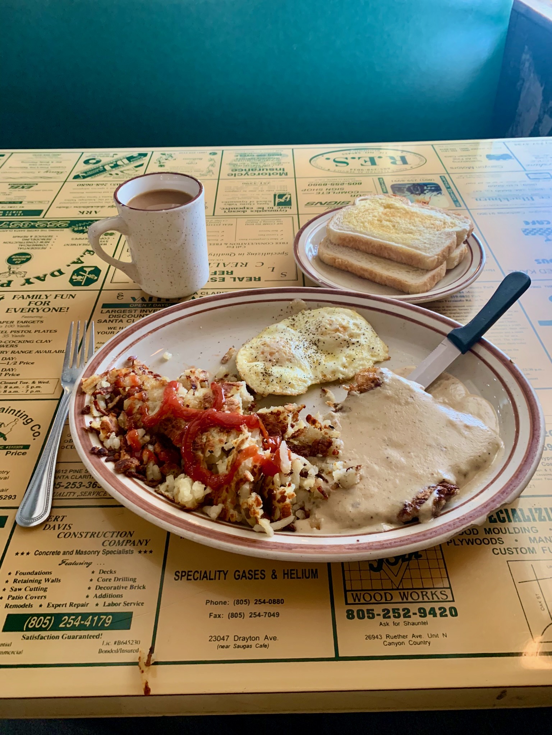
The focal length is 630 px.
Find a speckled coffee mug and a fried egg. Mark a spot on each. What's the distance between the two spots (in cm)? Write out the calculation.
Speckled coffee mug: at (160, 237), depth ≈ 48.7 cm
Fried egg: at (309, 350), depth ≈ 47.7 cm
Gap across the image ≈ 14.4 cm
Depth gap = 48.7 − 47.7 = 1.0 cm
Total distance = √(gap across the image² + depth gap²) = √(14.4² + 1.0²) = 14.4 cm
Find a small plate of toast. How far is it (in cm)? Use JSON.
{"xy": [391, 250], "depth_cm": 55.8}
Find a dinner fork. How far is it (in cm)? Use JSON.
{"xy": [49, 450], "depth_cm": 40.3}
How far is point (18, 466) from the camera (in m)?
0.406
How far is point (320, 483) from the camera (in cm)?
36.5
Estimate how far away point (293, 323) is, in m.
0.494
